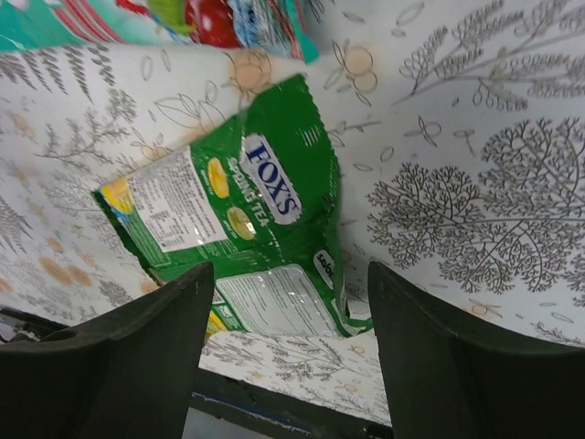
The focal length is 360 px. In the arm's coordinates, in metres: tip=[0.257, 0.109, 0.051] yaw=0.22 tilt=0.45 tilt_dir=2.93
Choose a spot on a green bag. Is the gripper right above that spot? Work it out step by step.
Green bag: at (244, 200)
Where the gripper would land: (312, 231)
Offset right in the picture ≈ -0.029 m
Offset up in the picture ≈ 0.015 m
Picture right, in the arm's axes = (cos(yaw), sin(yaw)) = (cos(0.22), sin(0.22)) = (0.976, 0.218)
Picture up, in the arm's axes = (-sin(yaw), cos(yaw)) = (-0.218, 0.976)
Move = offset right × picture right + offset up × picture up = -0.029 × (0.976, 0.218) + 0.015 × (-0.218, 0.976) = (-0.032, 0.008) m
Target = tip + move = (0.257, 0.109) + (-0.032, 0.008) = (0.225, 0.117) m
Length of the move = √((-0.032)² + 0.008²) = 0.033 m
Lined up (within 0.02 m)? 0.033 ≥ 0.02, so no
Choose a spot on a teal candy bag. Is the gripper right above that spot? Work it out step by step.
Teal candy bag: at (269, 25)
Where the gripper would land: (312, 231)
Offset right in the picture ≈ -0.017 m
Offset up in the picture ≈ 0.086 m
Picture right, in the arm's axes = (cos(yaw), sin(yaw)) = (cos(0.22), sin(0.22)) = (0.976, 0.218)
Picture up, in the arm's axes = (-sin(yaw), cos(yaw)) = (-0.218, 0.976)
Move = offset right × picture right + offset up × picture up = -0.017 × (0.976, 0.218) + 0.086 × (-0.218, 0.976) = (-0.035, 0.080) m
Target = tip + move = (0.257, 0.109) + (-0.035, 0.080) = (0.222, 0.189) m
Length of the move = √((-0.035)² + 0.080²) = 0.087 m
Lined up (within 0.02 m)? 0.087 ≥ 0.02, so no
